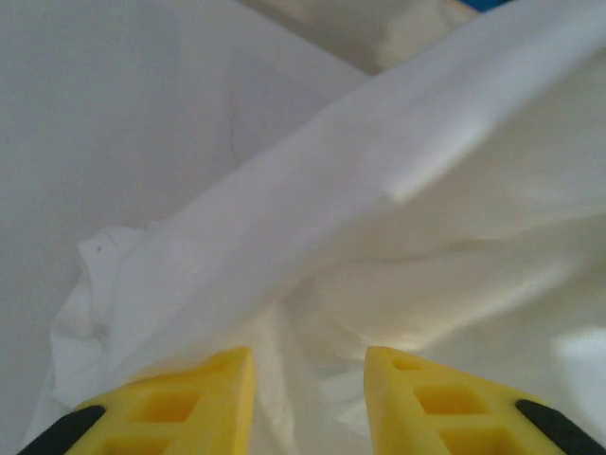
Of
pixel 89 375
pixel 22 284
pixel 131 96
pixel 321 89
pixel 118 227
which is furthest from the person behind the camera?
pixel 321 89

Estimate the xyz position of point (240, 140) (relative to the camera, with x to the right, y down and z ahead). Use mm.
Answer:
(-71, -98, 424)

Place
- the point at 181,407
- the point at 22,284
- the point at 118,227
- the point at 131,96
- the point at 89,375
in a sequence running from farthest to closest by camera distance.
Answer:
the point at 131,96 → the point at 118,227 → the point at 22,284 → the point at 89,375 → the point at 181,407

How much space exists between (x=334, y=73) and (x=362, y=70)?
0.07 m

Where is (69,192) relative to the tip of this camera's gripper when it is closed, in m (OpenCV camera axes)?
(-0.211, -0.065, 0.237)

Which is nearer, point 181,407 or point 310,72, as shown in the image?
point 181,407

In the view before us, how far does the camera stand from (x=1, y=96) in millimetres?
360

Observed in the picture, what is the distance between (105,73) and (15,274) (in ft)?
0.81

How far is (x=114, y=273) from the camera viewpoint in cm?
29.7

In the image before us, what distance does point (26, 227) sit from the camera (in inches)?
11.98

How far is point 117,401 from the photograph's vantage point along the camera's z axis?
6.6 centimetres

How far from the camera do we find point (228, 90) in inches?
18.11

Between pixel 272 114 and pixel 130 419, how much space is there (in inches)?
17.22

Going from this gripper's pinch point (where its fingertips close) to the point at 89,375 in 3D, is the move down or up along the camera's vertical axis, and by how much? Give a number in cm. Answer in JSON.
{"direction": "down", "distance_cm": 6.8}

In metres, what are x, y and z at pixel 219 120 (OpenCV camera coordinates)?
(-0.098, -0.123, 0.430)

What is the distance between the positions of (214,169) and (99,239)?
0.13m

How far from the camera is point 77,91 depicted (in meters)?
0.39

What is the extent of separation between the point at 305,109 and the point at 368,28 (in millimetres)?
213

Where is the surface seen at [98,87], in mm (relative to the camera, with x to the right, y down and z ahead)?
(-223, -152, 402)

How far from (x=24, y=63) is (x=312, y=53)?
36.3 centimetres

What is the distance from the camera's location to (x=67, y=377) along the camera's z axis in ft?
0.83

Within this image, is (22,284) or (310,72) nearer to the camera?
(22,284)

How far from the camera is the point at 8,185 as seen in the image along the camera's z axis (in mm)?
318

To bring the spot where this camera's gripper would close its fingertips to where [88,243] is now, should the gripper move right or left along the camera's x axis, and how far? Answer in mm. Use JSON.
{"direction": "left", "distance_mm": 181}

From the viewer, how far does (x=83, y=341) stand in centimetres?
26.6

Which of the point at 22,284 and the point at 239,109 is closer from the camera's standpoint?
the point at 22,284

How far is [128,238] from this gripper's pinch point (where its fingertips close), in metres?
0.27
